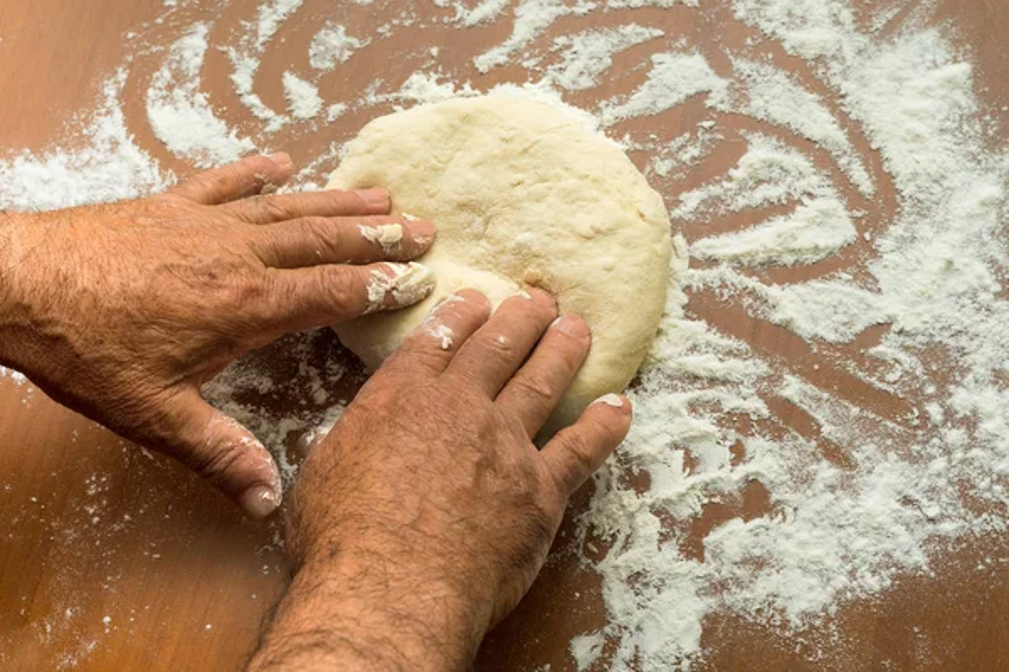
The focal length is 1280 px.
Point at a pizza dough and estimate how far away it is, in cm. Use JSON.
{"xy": [520, 225], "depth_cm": 56.9}
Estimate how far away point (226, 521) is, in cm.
57.0
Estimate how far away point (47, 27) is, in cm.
65.6
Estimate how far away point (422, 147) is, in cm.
58.1
